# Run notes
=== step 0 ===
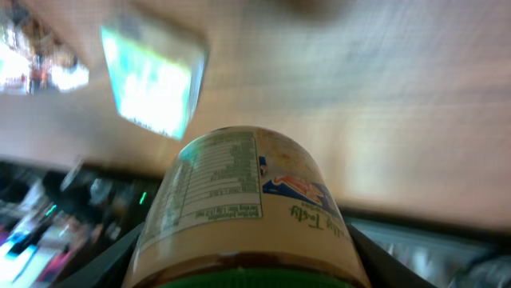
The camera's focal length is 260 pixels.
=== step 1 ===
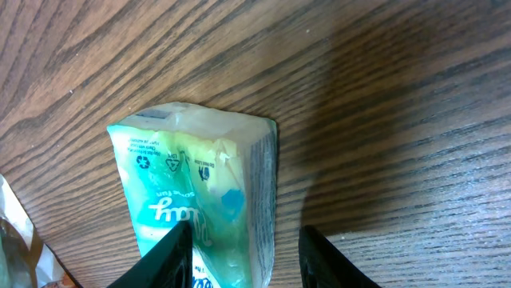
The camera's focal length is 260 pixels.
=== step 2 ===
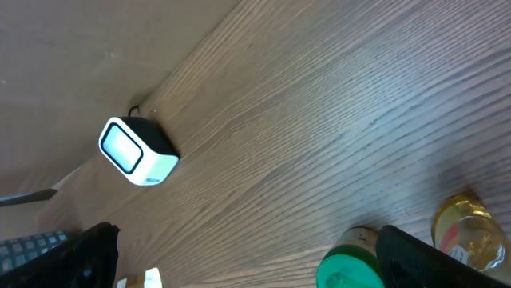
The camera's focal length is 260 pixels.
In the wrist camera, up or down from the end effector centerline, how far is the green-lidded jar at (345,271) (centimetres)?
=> 14 down
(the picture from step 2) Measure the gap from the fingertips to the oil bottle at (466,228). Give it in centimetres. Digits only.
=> 21
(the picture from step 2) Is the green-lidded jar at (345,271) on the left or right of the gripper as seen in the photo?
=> right
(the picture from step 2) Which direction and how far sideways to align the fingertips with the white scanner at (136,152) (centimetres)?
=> 20 to the left
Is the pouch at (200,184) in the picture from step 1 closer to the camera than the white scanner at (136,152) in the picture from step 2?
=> yes
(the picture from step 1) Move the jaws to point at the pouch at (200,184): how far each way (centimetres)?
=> 2 to the left / 3 up
